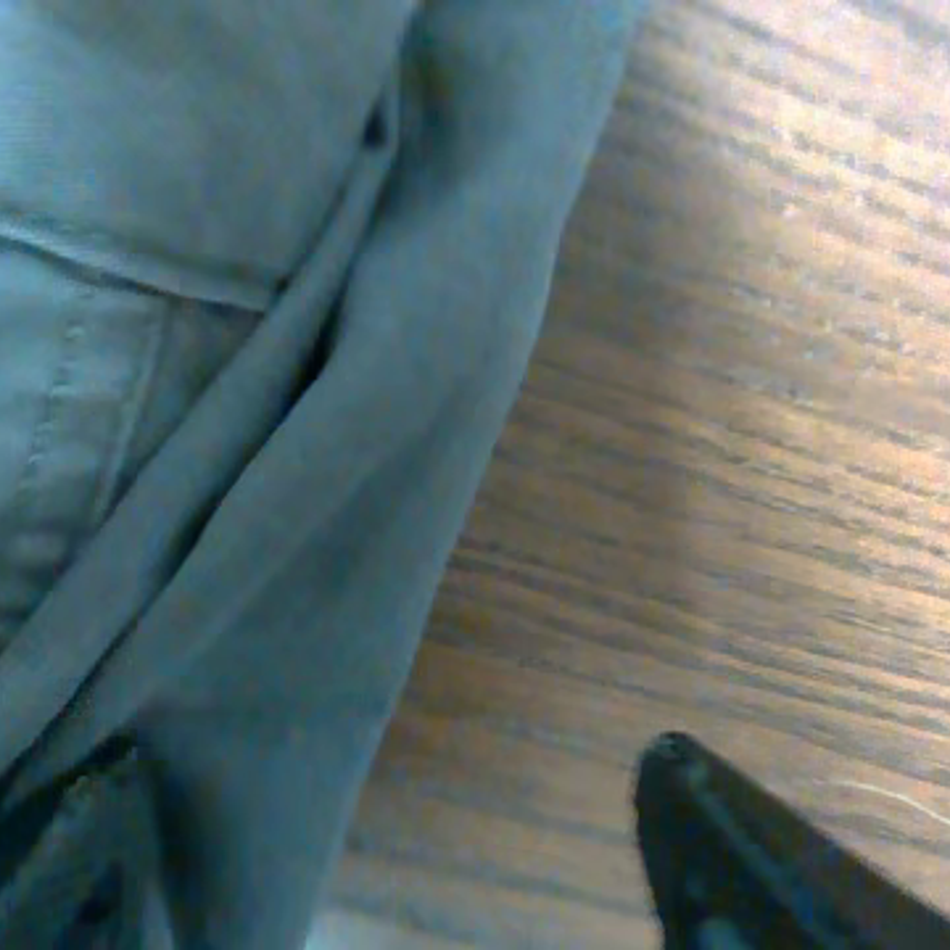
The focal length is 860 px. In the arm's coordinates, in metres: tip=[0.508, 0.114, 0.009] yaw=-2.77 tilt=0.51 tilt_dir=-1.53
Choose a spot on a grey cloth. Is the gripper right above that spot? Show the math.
Grey cloth: pixel (48, 286)
Where the gripper would land: (364, 739)
Error right in the image ≈ -0.038 m
Error up in the image ≈ 0.056 m
Image right, in the arm's axes = (cos(yaw), sin(yaw)) = (cos(-2.77), sin(-2.77)) = (-0.932, -0.363)
Image up, in the arm's axes = (-sin(yaw), cos(yaw)) = (0.363, -0.932)
Move = error right × image right + error up × image up = -0.038 × (-0.932, -0.363) + 0.056 × (0.363, -0.932) = (0.056, -0.038) m
New position = tip + move = (0.508, 0.114) + (0.056, -0.038) = (0.564, 0.076) m
Length of the move = √(0.056² + (-0.038)²) = 0.068 m
Lined up (within 0.02 m)? 0.068 ≥ 0.02, so no
